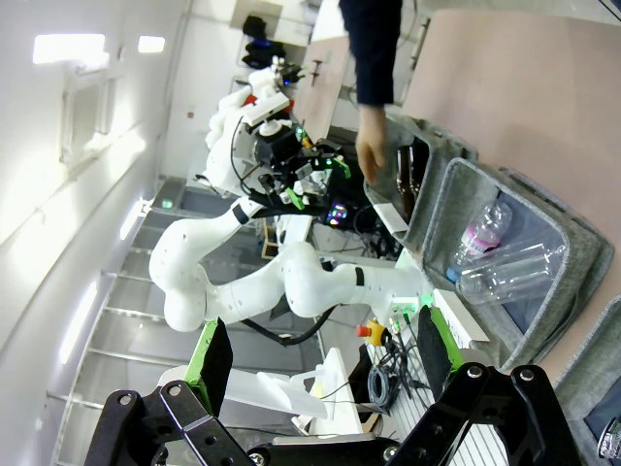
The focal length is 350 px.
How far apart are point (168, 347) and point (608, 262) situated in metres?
3.732

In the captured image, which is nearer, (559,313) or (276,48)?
(559,313)

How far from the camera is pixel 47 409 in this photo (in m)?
2.063

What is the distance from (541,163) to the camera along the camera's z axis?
44.9 centimetres

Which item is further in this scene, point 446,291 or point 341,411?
point 341,411

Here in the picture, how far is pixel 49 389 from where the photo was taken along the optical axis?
7.051ft

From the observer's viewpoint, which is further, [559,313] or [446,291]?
[446,291]

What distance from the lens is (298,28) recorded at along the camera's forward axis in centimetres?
440.8

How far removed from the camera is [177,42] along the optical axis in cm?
448.1

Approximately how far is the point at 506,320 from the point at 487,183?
23.0 cm

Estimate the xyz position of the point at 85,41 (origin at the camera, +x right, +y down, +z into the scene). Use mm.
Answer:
(-1856, -1610, 2092)

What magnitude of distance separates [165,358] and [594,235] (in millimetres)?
3656

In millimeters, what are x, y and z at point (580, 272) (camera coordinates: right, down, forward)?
(308, 37, 326)

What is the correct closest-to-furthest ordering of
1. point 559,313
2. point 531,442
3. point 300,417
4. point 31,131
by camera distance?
point 531,442 → point 559,313 → point 300,417 → point 31,131

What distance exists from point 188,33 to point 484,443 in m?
5.683

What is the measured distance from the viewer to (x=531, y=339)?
36.1 cm

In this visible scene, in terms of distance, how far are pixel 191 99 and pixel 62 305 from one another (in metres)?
3.742

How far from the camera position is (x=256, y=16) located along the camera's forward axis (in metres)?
4.262

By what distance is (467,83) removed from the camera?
2.125ft

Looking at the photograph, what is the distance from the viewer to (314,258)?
0.931 meters

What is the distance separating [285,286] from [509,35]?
78.9 cm

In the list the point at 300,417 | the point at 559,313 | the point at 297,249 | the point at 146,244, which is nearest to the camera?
the point at 559,313

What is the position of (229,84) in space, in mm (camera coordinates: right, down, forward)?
(-1315, -2384, 4954)
